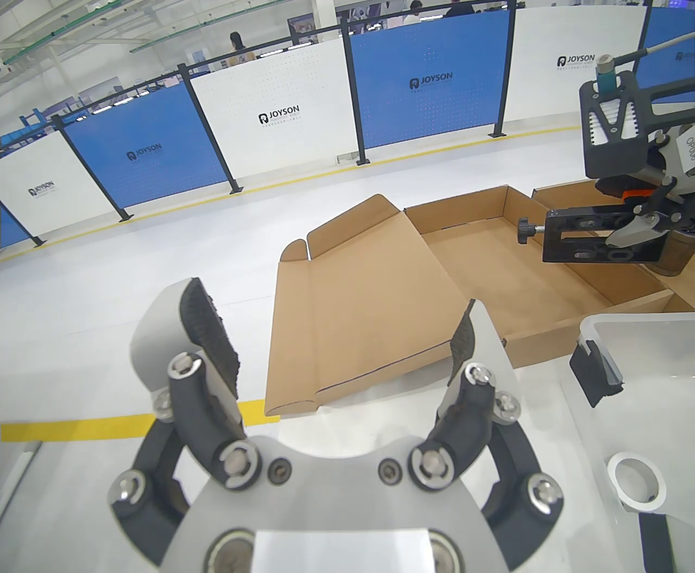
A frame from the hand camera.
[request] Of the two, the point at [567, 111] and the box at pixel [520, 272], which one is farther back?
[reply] the point at [567, 111]
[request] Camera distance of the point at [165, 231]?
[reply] 232 cm
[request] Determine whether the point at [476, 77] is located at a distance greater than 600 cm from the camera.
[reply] no
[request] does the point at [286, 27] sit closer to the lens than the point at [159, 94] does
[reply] no
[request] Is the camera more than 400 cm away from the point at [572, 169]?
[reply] no
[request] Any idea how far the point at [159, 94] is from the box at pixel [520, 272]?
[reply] 310 cm
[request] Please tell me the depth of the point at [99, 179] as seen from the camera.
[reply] 259 cm
